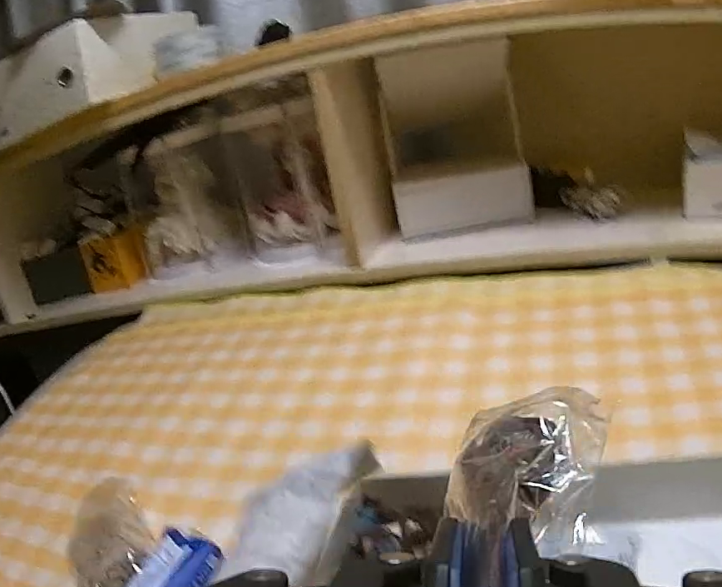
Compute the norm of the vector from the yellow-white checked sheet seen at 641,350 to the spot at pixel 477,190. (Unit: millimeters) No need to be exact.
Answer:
340
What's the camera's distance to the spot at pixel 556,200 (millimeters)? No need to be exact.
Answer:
807
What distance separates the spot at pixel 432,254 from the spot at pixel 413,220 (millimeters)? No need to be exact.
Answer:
69
